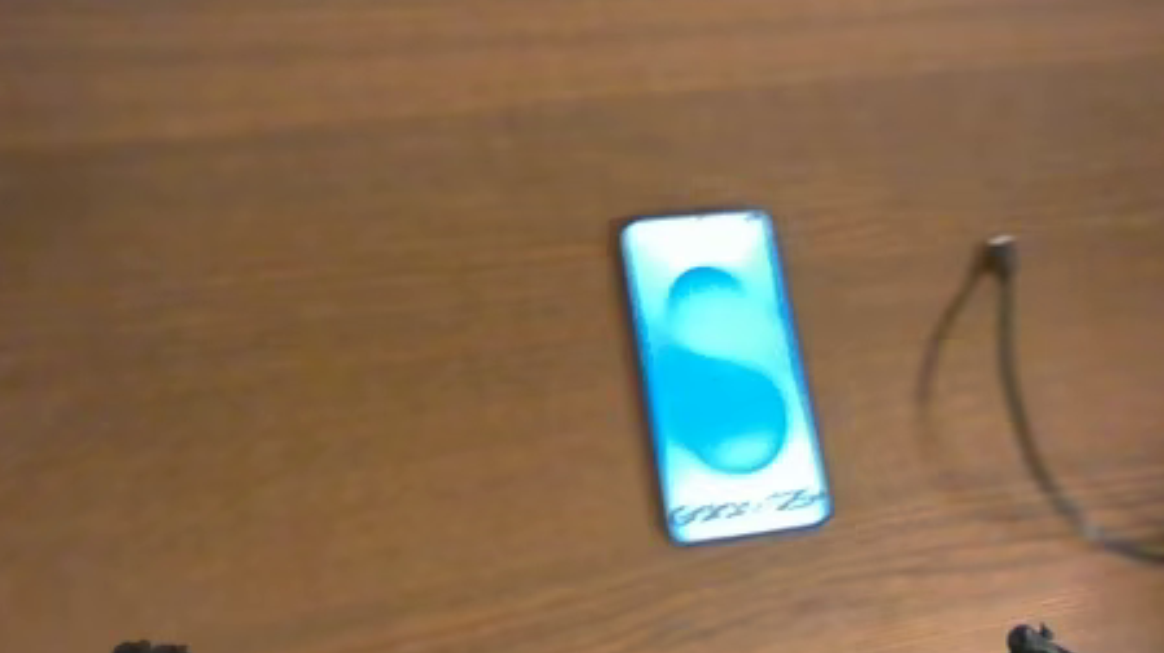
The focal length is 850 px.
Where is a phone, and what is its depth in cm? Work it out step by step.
Location: (729, 408)
Edges: (694, 214), (751, 532)
Apparent size = √((751 − 694)² + (532 − 214)²) = 323 px
Real size ≈ 15.7 cm
Distance = focal length × real size ÷ apparent size = 850 × 15.7 ÷ 323 = 41.3 cm
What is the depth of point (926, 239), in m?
0.439
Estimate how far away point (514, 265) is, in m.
0.405
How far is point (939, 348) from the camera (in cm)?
42.1
